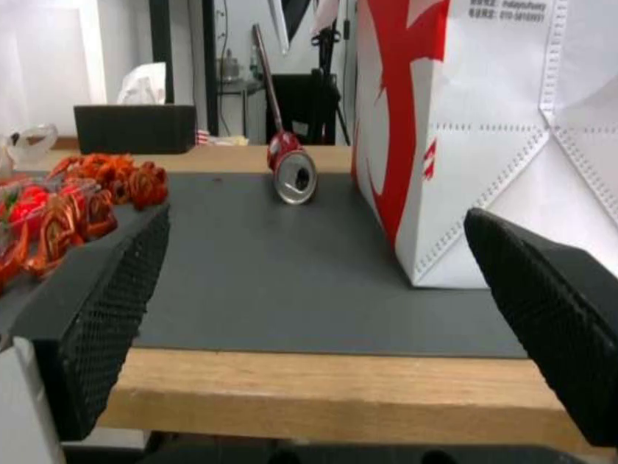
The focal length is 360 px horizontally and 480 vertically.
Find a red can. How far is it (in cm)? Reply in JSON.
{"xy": [293, 168], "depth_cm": 45.6}
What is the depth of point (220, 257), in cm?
33.1
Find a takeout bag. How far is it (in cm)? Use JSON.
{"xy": [496, 98], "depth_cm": 24.9}
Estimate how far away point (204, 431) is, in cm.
19.7
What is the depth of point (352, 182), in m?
0.55
